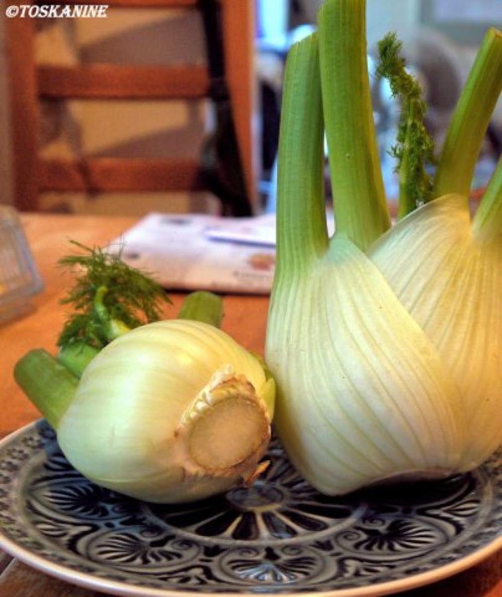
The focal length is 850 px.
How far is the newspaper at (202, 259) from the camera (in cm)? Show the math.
Edges: (107, 250), (275, 253)
Actual size ≈ 16.1 cm
Apparent size = √((275 − 107)² + (253 − 250)²) = 168 px
Depth = focal length × actual size ÷ apparent size = 850 × 16.1 ÷ 168 = 81.5 cm
